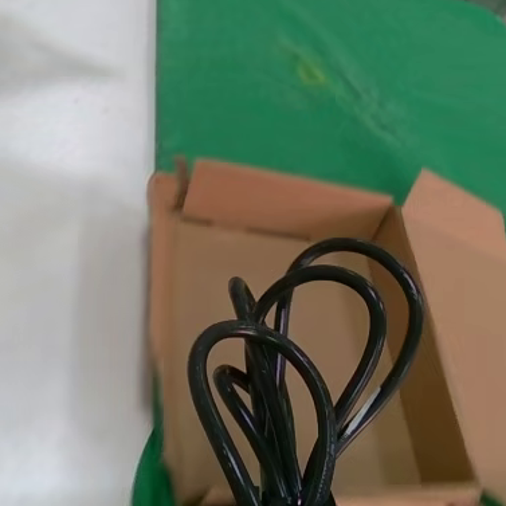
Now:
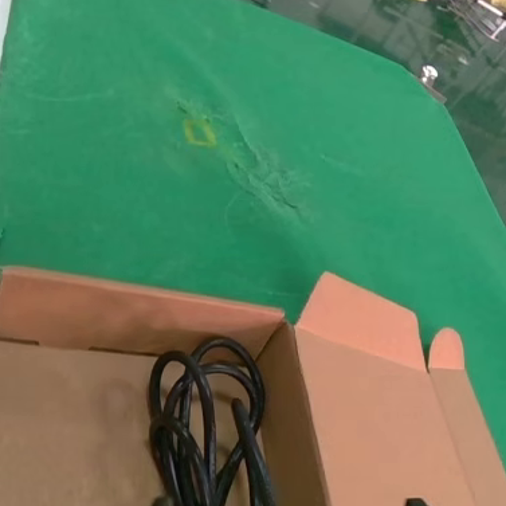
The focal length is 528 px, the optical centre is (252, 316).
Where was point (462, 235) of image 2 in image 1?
out of view
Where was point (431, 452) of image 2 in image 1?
out of view
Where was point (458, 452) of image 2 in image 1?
out of view
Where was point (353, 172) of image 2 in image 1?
[443, 104]
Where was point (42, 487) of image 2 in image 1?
[224, 313]
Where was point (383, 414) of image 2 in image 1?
[475, 283]
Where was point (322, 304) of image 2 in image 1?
[423, 194]
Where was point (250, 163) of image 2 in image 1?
[354, 97]
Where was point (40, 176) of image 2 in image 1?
[197, 109]
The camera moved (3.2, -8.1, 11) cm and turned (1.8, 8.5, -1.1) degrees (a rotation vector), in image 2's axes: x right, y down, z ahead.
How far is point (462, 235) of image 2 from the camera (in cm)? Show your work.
Match in image 1: out of view, so can't triangulate
Estimated depth ≈ 61.2 cm
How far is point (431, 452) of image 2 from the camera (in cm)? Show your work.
Match in image 1: out of view, so can't triangulate
Estimated depth ≈ 40.4 cm
